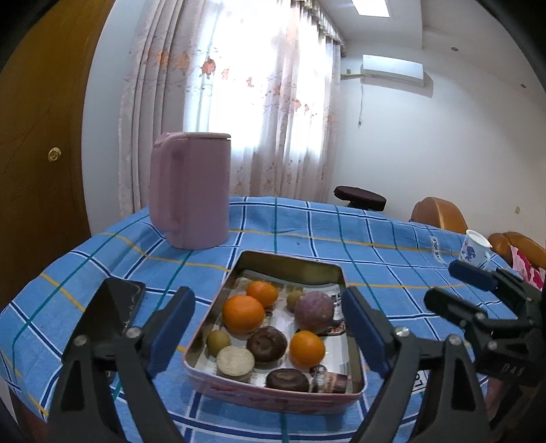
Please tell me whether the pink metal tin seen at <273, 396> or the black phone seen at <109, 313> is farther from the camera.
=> black phone
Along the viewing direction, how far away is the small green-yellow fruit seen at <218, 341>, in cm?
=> 17.9
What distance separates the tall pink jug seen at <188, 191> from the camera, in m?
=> 0.337
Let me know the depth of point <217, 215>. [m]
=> 0.388
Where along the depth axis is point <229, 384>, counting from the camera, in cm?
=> 12.2
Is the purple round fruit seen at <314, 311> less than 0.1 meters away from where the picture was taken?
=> No.
